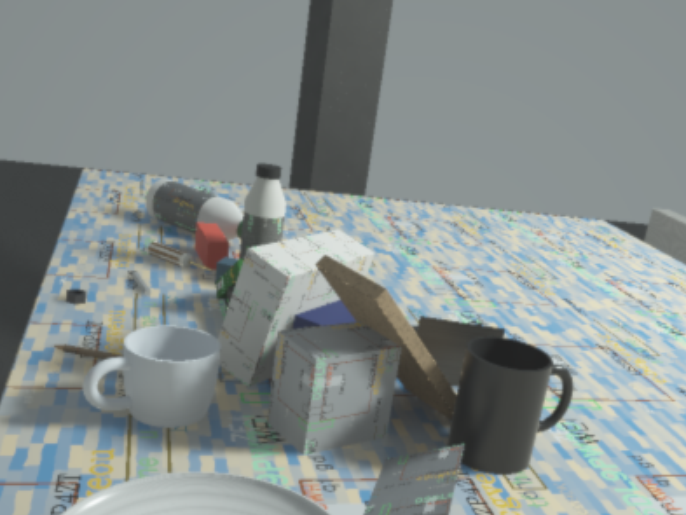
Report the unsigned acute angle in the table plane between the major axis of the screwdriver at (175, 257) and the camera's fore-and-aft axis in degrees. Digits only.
55
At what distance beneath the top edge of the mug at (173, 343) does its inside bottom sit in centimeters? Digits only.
5.4
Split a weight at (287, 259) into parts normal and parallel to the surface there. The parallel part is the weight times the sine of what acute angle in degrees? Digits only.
14
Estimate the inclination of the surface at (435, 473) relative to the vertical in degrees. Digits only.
65
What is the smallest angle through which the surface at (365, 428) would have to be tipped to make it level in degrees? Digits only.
90
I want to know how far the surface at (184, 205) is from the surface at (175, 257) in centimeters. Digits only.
15.2
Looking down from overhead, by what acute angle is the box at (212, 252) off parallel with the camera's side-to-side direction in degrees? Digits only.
72
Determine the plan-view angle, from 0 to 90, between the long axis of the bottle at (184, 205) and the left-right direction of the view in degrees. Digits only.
39
